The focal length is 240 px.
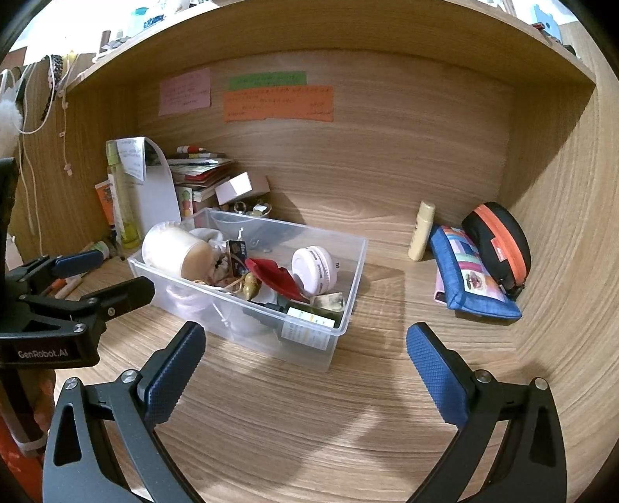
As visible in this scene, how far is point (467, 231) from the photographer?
32.5 cm

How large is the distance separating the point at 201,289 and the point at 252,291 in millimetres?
60

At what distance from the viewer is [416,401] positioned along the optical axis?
182mm

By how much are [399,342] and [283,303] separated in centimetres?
13.9

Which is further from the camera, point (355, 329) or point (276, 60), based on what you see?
point (276, 60)

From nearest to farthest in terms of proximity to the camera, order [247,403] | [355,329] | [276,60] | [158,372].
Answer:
[158,372], [247,403], [355,329], [276,60]

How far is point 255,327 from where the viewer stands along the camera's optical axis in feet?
0.676

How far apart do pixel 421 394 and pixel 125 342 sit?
0.335m

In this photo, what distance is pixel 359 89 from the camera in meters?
0.317

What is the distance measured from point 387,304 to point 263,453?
232mm

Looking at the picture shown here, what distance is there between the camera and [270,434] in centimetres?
15.7

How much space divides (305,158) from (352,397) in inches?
14.40

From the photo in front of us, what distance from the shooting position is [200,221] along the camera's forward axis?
1.125 feet

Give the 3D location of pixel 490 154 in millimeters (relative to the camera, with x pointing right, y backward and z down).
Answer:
(310, -303, -168)

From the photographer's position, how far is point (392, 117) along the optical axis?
32.9 centimetres

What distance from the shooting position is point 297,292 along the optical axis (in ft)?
0.853

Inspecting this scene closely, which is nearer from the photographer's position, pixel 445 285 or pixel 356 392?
pixel 356 392

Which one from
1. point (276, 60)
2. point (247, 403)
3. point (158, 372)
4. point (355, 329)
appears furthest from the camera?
point (276, 60)

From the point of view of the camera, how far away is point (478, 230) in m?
0.284

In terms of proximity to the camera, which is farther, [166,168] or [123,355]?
[166,168]

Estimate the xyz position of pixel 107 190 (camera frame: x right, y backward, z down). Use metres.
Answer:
(-0.428, -0.367, -0.135)

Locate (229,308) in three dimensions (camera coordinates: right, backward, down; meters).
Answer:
(-0.072, -0.204, 0.051)

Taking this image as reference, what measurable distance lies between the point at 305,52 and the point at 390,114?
177mm
